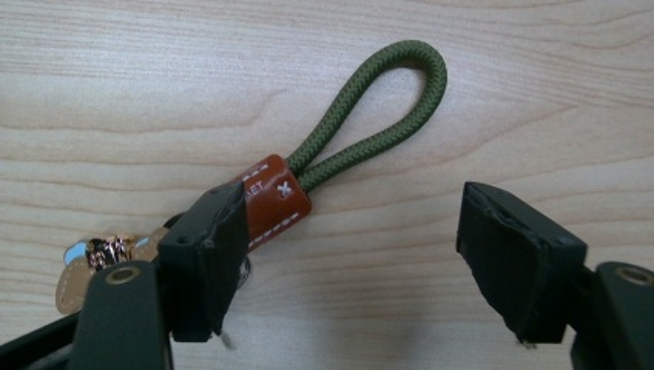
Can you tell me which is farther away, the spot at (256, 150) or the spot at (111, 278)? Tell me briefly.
The spot at (256, 150) sits farther back.

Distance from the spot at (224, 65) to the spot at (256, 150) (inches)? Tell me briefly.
Close to 1.3 inches.

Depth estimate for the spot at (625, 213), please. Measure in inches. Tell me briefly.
The camera is 5.1 inches from the spot at (625, 213).

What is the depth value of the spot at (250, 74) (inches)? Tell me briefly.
About 4.8 inches from the camera.

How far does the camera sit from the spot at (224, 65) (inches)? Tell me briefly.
4.7 inches from the camera.

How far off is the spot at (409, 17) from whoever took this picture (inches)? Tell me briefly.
It's roughly 4.8 inches from the lens.

